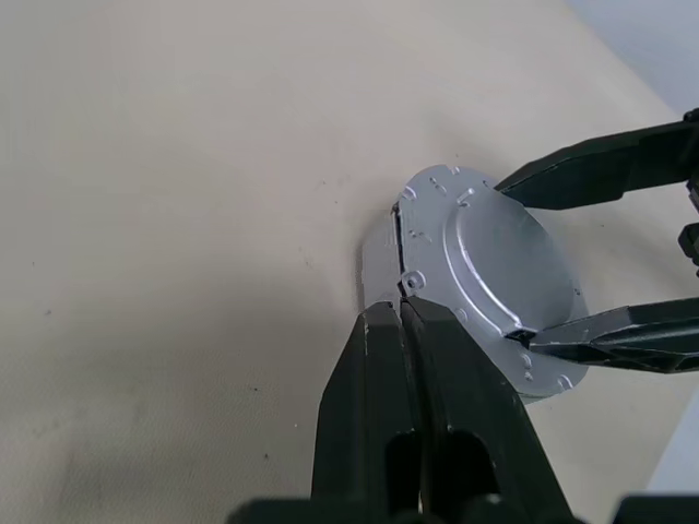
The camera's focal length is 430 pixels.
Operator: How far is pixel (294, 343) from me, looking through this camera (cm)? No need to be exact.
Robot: About 14 cm.
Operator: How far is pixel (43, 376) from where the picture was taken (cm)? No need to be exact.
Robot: About 11 cm from the camera.
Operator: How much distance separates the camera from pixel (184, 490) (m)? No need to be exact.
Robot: Its depth is about 0.11 m.
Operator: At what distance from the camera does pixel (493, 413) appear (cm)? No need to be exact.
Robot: Roughly 6 cm from the viewpoint.
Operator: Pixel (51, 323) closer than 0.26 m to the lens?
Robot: yes
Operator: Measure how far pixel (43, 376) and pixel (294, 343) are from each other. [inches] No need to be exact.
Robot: It comes to 3 in.
